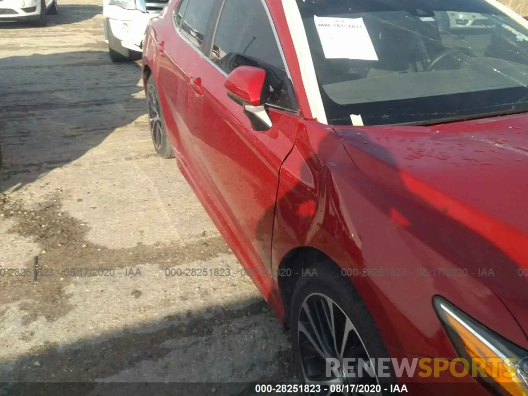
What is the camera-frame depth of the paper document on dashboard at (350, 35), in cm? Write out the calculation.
Edges: (315, 15), (378, 60)
Real size across the view ≈ 36.4 cm
Size in the image = sqrt((378 - 315)^2 + (60 - 15)^2) = 77 px
Focal length ≈ 510 px
Distance = focal length * real size / size in the image = 510 * 36.4 / 77 = 241.1 cm
